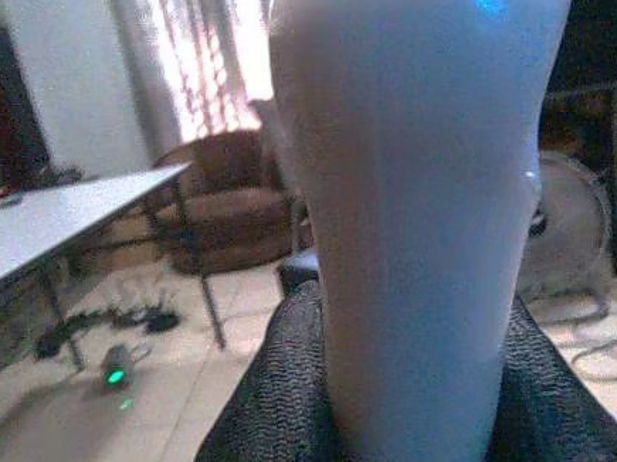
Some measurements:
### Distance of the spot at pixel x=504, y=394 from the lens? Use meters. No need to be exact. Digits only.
0.06

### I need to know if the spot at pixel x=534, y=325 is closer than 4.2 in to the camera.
Yep

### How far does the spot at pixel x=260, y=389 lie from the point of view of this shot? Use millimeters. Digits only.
65

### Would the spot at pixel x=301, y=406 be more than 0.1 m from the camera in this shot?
Nope

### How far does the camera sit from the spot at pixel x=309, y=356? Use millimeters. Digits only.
69

